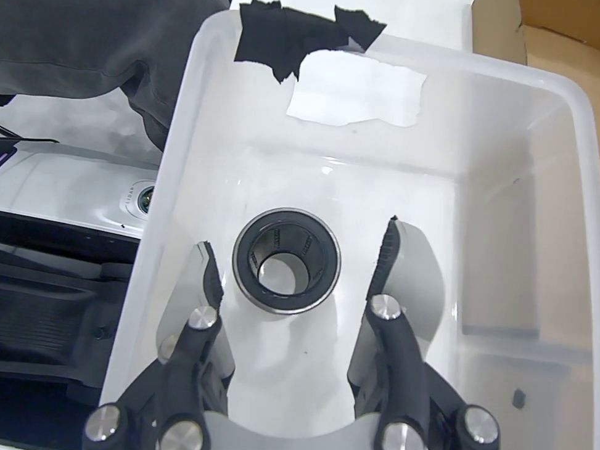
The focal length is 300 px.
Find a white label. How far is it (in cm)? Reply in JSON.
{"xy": [359, 92], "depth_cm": 16.5}
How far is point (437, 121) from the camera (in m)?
0.178
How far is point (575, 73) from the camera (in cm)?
26.7
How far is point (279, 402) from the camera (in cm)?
18.8
